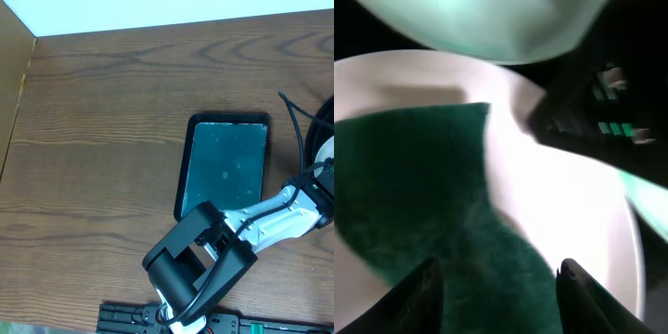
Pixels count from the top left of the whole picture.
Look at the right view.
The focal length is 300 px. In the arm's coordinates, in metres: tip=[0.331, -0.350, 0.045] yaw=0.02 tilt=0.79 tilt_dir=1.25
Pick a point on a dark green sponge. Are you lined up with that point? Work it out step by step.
Dark green sponge: at (406, 186)
Going straight down, the gripper lands at: (472, 269)
Offset right in the picture: about -0.029 m
Offset up in the picture: about 0.033 m
Picture right, in the arm's axes = (cos(yaw), sin(yaw)) = (cos(0.02), sin(0.02)) = (1.000, 0.020)
Picture up, in the arm's axes = (-sin(yaw), cos(yaw)) = (-0.020, 1.000)
Move = offset right * picture right + offset up * picture up = -0.029 * (1.000, 0.020) + 0.033 * (-0.020, 1.000) = (-0.030, 0.032) m
Goal = tip + move = (0.331, -0.350) + (-0.030, 0.032) = (0.301, -0.318) m
Length of the move = sqrt((-0.030)^2 + 0.032^2) = 0.044 m
Lined up (within 0.02 m)? 0.044 >= 0.02, so no
